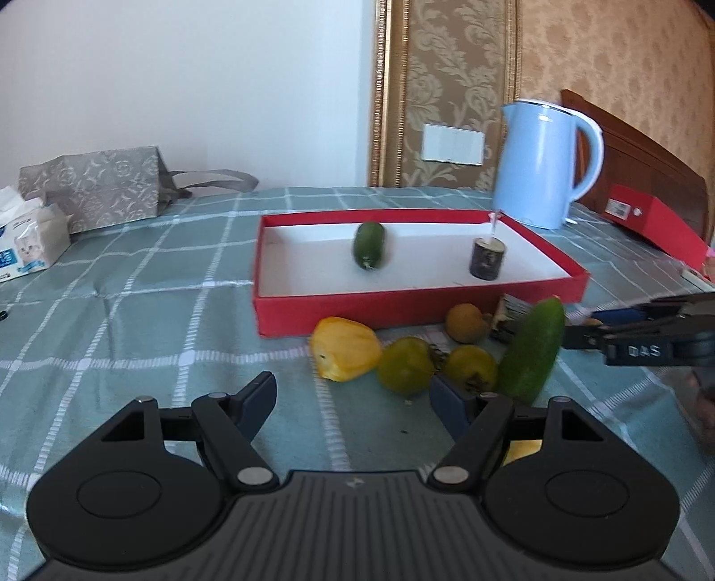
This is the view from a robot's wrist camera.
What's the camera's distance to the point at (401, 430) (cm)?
Roughly 17 centimetres

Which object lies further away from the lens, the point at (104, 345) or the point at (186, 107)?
The point at (186, 107)

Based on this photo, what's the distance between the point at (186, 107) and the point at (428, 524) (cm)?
Roughly 85 centimetres

